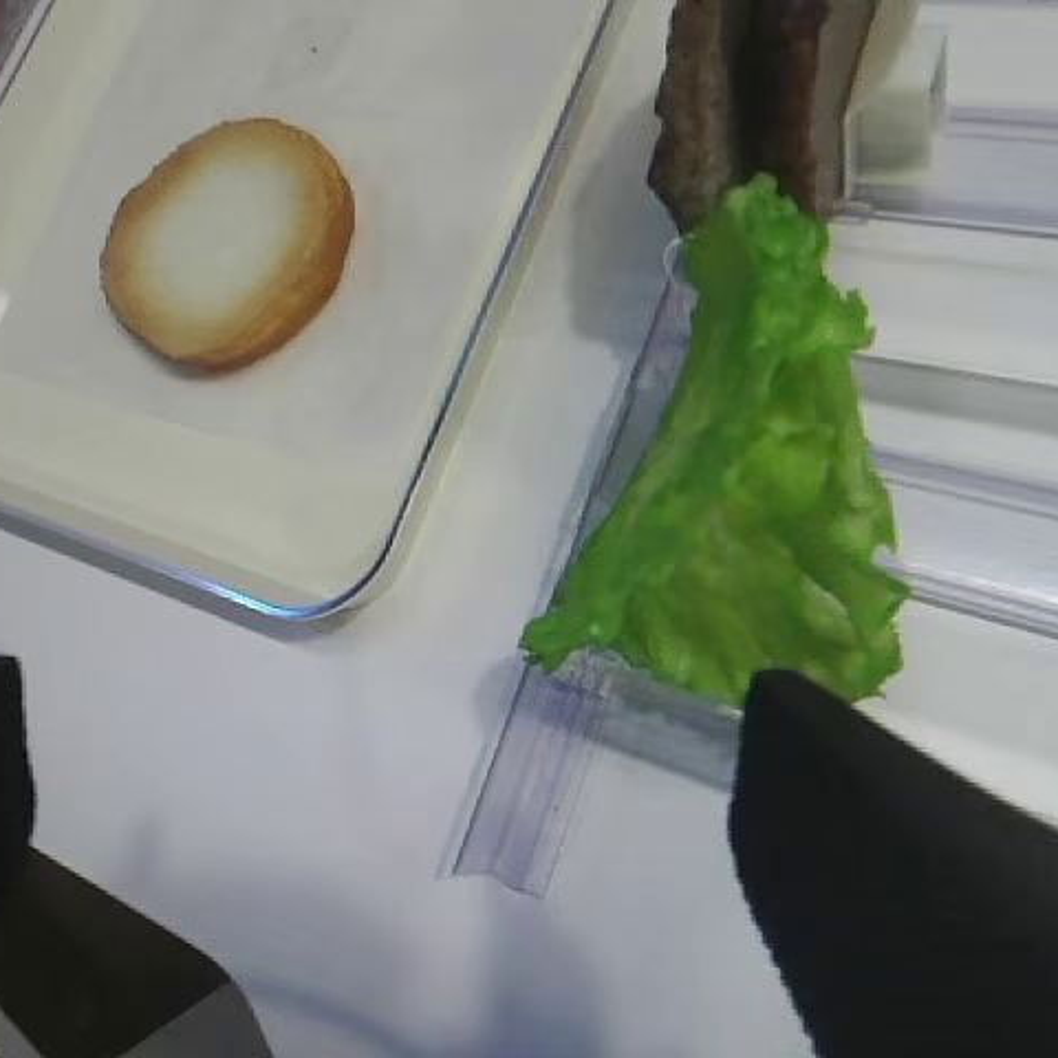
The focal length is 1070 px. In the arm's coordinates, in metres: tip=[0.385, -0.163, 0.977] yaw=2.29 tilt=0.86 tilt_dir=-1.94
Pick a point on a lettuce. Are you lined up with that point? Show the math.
Lettuce: at (728, 567)
Spot straight below the gripper: (721, 818)
Gap right in the image ≈ 0.016 m
Gap up in the image ≈ 0.049 m
Image right, in the arm's axes = (cos(yaw), sin(yaw)) = (cos(2.29), sin(2.29)) = (-0.659, 0.752)
Image up, in the arm's axes = (-sin(yaw), cos(yaw)) = (-0.752, -0.659)
Move = gap right * image right + gap up * image up = 0.016 * (-0.659, 0.752) + 0.049 * (-0.752, -0.659) = (-0.047, -0.020) m
Goal = tip + move = (0.385, -0.163) + (-0.047, -0.020) = (0.338, -0.183) m
Distance to move = sqrt((-0.047)^2 + (-0.020)^2) = 0.051 m
Lined up (within 0.02 m)? 0.051 >= 0.02, so no
